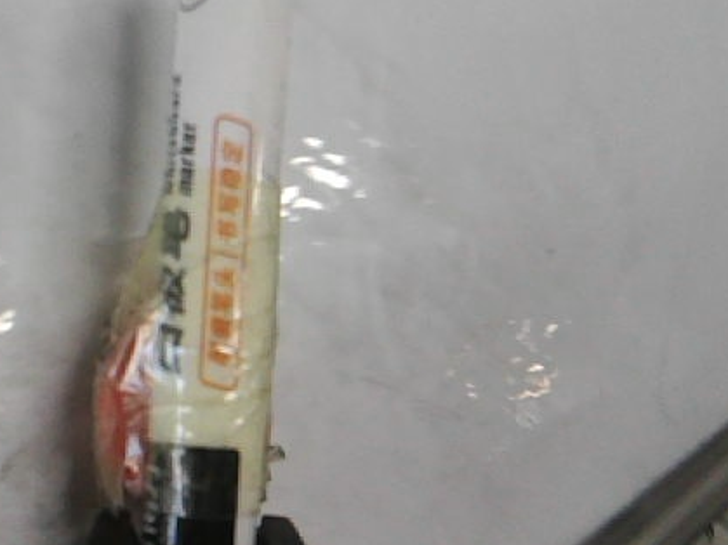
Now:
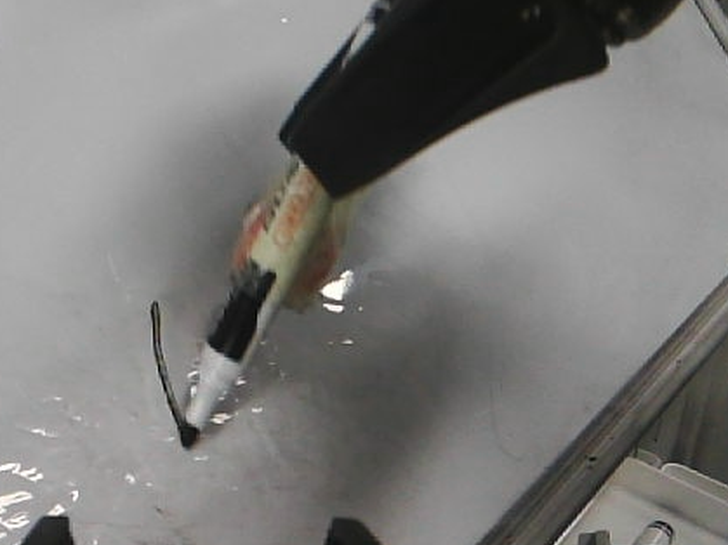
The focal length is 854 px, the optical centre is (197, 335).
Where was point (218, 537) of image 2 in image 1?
hidden
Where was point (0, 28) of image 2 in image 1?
out of view
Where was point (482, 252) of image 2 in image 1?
[710, 116]
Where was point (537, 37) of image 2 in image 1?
moved
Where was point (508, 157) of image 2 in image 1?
out of view
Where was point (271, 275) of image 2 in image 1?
moved
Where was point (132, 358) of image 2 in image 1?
hidden
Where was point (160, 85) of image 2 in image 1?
out of view
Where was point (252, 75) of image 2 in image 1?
out of view
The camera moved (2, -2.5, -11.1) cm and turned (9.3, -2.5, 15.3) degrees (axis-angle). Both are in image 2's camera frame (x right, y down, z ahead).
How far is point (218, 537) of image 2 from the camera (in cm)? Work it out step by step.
In image 1: hidden, so can't triangulate
Estimated depth ≈ 25.6 cm
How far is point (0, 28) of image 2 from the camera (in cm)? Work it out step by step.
In image 1: out of view, so can't triangulate
Estimated depth ≈ 26.4 cm
